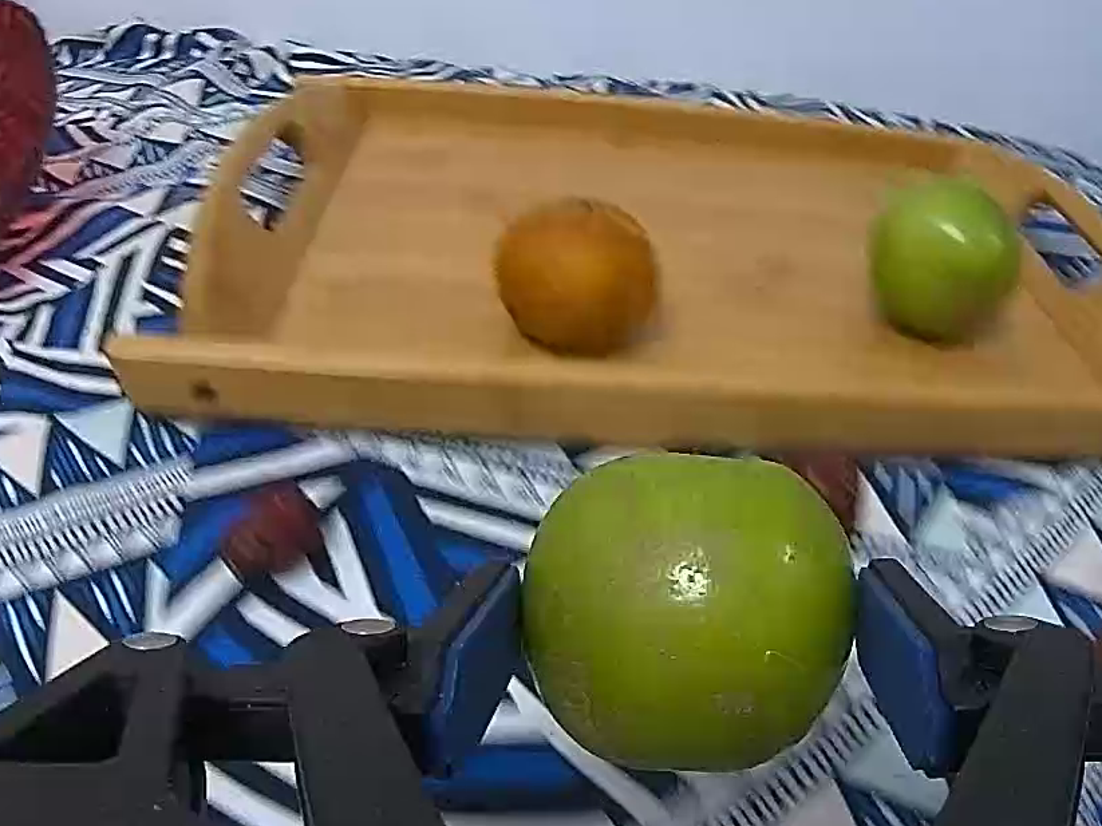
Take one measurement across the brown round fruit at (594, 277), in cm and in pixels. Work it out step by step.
Real size ≈ 5.2 cm
Opposite edges: (493, 277), (659, 277)
Size in pixels = 659 - 493 = 166 px
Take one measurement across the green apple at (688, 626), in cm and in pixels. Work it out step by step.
Real size ≈ 4.7 cm
Opposite edges: (688, 454), (688, 771)
Size in pixels = 771 - 454 = 317 px
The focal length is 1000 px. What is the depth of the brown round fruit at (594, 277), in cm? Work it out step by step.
Depth = focal length * real size / size in pixels = 1000 * 5.2 / 166 = 31.3 cm
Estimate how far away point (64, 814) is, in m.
0.057
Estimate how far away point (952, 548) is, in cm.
28.8
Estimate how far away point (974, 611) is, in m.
0.267
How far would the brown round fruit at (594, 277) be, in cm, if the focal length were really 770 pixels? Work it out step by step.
Depth = focal length * real size / size in pixels = 770 * 5.2 / 166 = 24.1 cm
